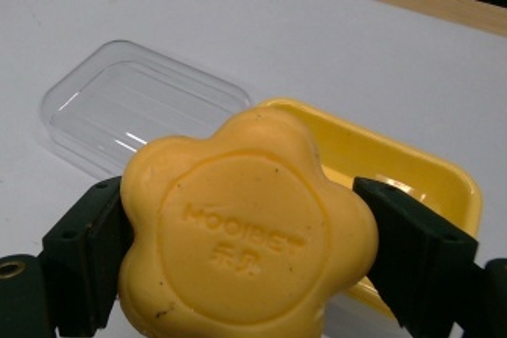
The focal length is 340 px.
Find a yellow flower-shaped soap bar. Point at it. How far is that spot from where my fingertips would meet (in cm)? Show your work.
Where the fingertips would meet: pixel (238, 206), depth ≈ 11.2 cm
Yellow flower-shaped soap bar: pixel (256, 234), depth ≈ 6.9 cm
Forward = object depth - fingertip depth = 6.9 - 11.2 = -4.3 cm
Right of the fingertips ≈ 0.0 cm
Down from the fingertips ≈ 0.3 cm
Distance = √(forward² + right² + down²) = √((-4.3)² + 0.0² + 0.3²) = 4.3 cm
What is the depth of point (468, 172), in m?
0.223
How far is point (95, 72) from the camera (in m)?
0.268
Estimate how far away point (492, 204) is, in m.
0.211
